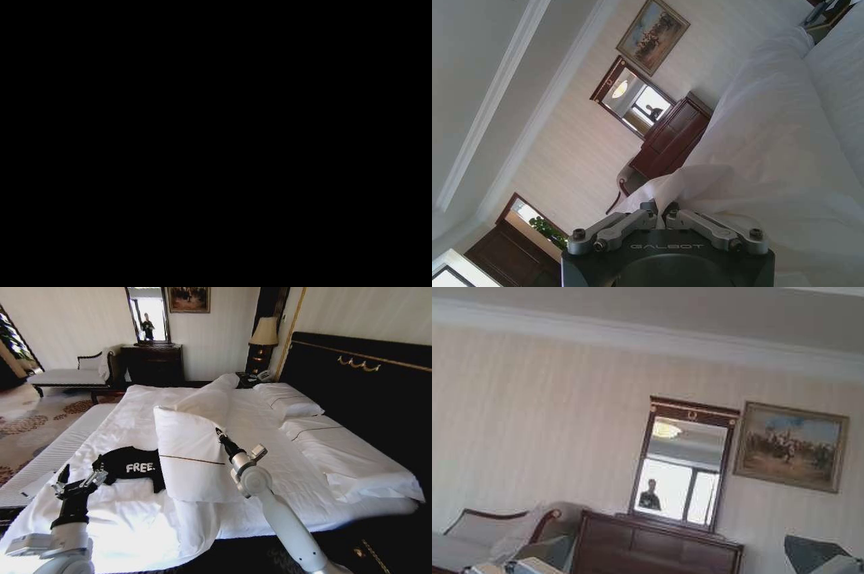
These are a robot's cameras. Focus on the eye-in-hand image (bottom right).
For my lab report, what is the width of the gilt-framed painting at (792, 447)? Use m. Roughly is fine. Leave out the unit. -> 0.8
